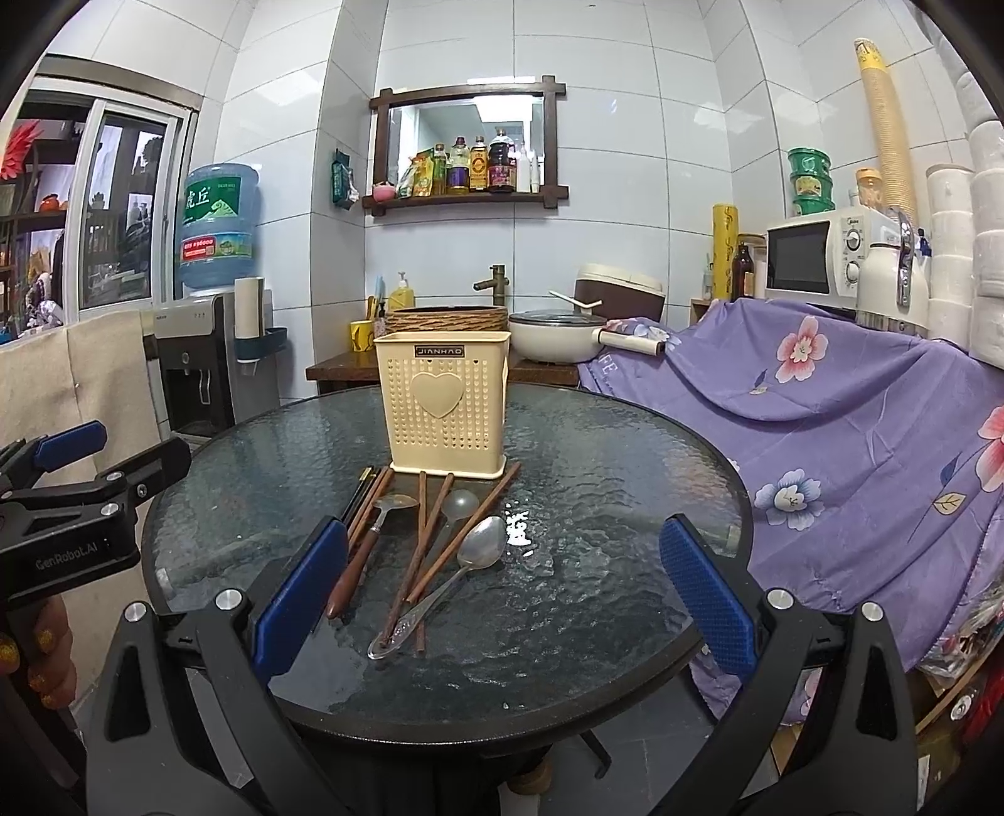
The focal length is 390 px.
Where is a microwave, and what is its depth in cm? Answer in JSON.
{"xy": [817, 253], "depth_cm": 66.8}
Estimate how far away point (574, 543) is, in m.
0.32
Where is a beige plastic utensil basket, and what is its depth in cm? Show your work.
Position in the image: (440, 381)
Edges: (383, 403), (504, 405)
Span in the image = √((504 − 383)² + (405 − 403)²) = 121 px
Physical span ≈ 13.5 cm
Depth = focal length × physical span / span in the image = 390 × 13.5 / 121 = 43.5 cm
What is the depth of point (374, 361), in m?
1.14
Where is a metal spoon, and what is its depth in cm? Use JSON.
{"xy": [482, 545], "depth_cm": 29.5}
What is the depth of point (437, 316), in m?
1.02
